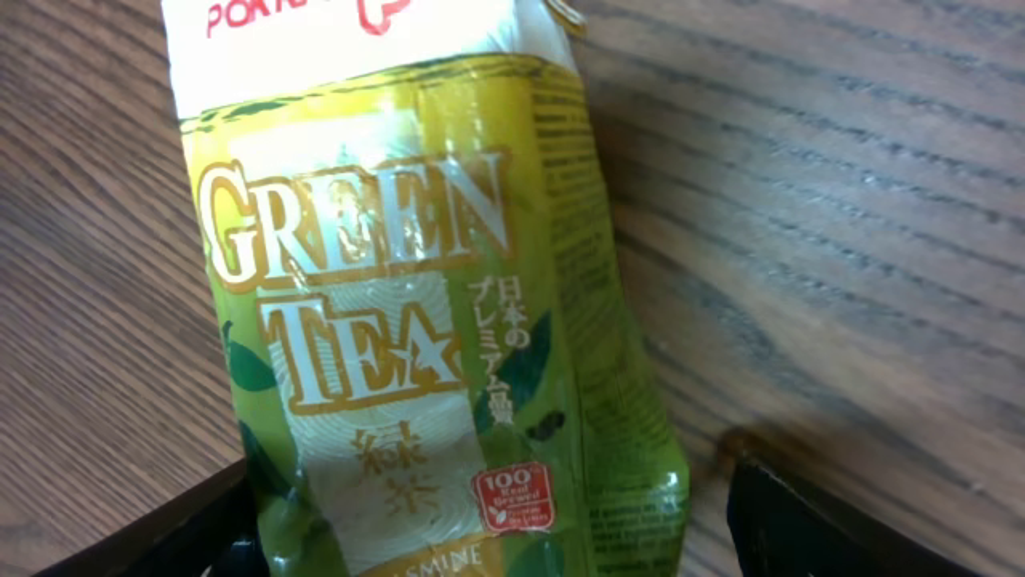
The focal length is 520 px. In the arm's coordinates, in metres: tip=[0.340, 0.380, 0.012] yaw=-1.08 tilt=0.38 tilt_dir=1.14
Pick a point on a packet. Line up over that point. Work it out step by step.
Packet: pixel (460, 443)
Where the gripper would land: (506, 477)
Offset right in the image ~ -0.001 m
Offset up in the image ~ 0.017 m
Image right, in the arm's axes = (cos(yaw), sin(yaw)) = (cos(-1.08), sin(-1.08)) = (0.471, -0.882)
Image up, in the arm's axes = (-sin(yaw), cos(yaw)) = (0.882, 0.471)
Move = offset right * image right + offset up * image up = -0.001 * (0.471, -0.882) + 0.017 * (0.882, 0.471) = (0.015, 0.009) m
New position = tip + move = (0.340, 0.380) + (0.015, 0.009) = (0.355, 0.389) m
Distance to move = sqrt(0.015**2 + 0.009**2) = 0.017 m
Already lined up (within 0.02 m)? 0.017 < 0.02, so yes
